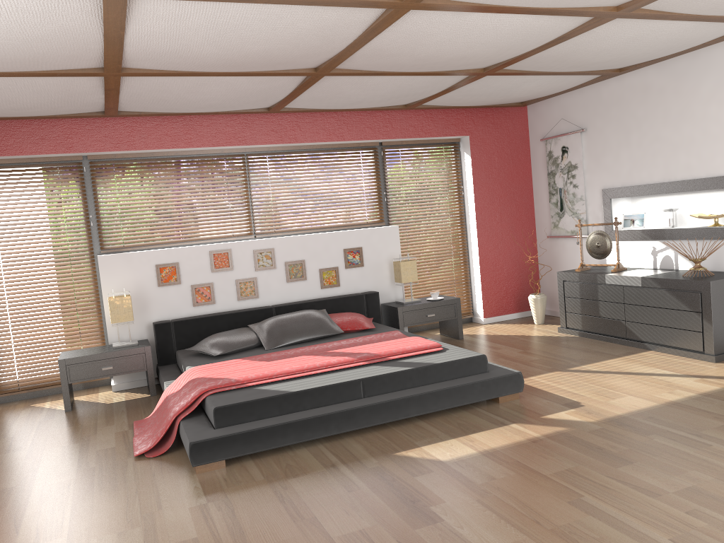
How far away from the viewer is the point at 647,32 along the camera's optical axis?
164 inches

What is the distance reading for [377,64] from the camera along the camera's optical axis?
4.36 meters

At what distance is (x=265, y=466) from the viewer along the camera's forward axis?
3439 mm

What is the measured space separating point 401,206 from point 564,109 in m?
1.98

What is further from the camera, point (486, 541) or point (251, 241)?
point (251, 241)

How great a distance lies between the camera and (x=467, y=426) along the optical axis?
3.77 m

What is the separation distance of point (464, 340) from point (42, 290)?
156 inches

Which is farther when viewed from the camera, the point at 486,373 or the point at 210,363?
the point at 210,363

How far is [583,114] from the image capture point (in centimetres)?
636

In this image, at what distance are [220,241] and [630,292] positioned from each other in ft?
12.4

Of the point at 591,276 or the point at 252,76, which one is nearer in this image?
the point at 252,76

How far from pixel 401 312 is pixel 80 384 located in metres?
3.03

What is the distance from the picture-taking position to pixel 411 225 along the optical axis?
22.5ft

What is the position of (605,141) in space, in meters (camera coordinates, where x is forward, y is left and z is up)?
(6.13, -2.38, 1.27)

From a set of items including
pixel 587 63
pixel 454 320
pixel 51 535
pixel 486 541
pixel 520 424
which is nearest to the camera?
pixel 486 541

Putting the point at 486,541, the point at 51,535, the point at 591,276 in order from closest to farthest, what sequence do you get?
the point at 486,541 < the point at 51,535 < the point at 591,276

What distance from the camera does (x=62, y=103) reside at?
455cm

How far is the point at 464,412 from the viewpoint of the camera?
13.3ft

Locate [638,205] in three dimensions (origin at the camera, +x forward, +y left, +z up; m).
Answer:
(6.17, -2.72, 0.65)

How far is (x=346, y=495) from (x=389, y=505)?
25 cm

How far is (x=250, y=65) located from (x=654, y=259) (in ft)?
13.1

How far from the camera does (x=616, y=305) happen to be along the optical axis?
18.0 ft

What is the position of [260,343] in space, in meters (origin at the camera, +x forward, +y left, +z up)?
(5.26, 0.85, -0.61)
